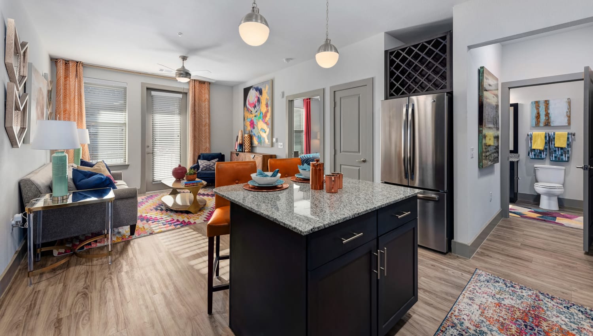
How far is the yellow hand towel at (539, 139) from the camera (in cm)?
450.4
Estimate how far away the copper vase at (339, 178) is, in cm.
163.0
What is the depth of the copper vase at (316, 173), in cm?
165.9
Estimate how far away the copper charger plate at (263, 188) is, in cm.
166.4
